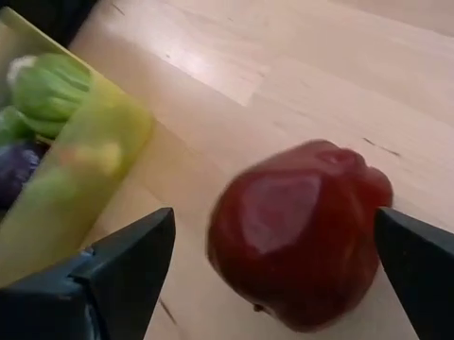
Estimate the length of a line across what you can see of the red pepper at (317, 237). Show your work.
Actual span ≈ 6.9 cm
Edges: (227, 188), (376, 269)
Span in the image = √((376 - 227)² + (269 - 188)²) = 170 px
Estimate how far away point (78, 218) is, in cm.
24.0
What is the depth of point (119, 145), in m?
0.237
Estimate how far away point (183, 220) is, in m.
0.094
